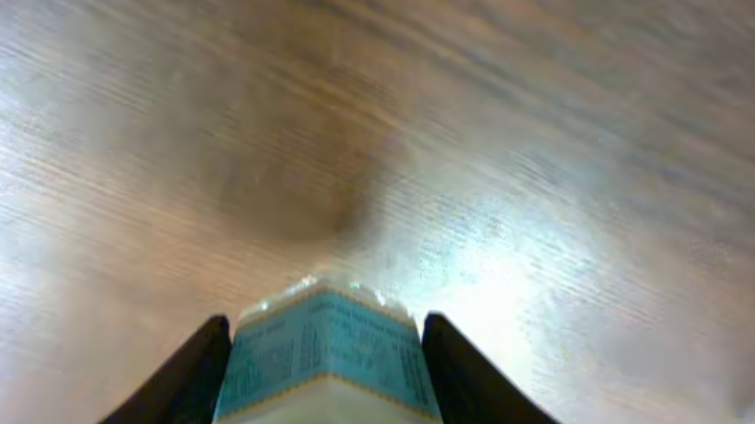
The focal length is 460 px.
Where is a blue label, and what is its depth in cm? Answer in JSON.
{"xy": [325, 338], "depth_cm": 7.5}
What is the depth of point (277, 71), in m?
0.098
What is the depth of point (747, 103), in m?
0.101
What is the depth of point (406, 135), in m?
0.106
